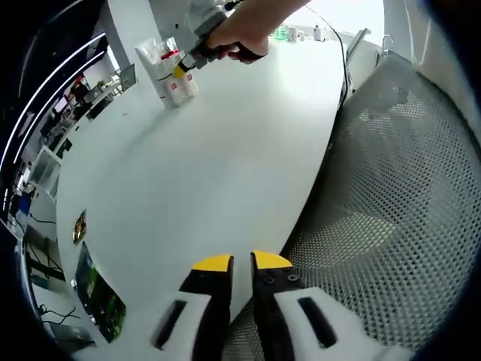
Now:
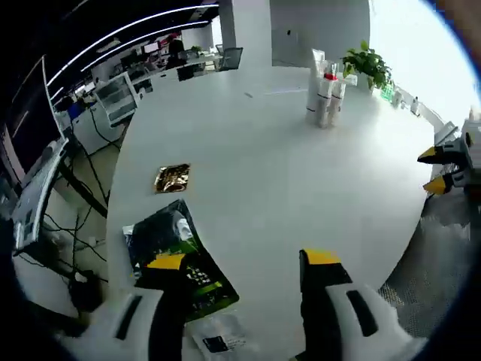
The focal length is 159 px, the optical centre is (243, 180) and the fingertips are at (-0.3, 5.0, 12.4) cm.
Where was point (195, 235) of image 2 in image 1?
[96, 274]
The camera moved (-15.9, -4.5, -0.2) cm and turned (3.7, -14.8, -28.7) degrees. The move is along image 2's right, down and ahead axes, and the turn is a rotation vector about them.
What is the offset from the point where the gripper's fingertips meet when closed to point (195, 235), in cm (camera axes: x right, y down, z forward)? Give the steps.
Same point in image 1: (96, 274)
Lens distortion: too large to triangulate
Depth ≈ 18.7 cm
Right of the camera ≈ -6.0 cm
Down from the camera ≈ 7.0 cm
From the fingertips = (right, down, depth) − fingertips = (-6.0, 7.0, 18.7) − (-0.3, 5.0, 12.4) = (-5.7, 2.0, 6.3) cm
Would closing now pinch that exact spot? no
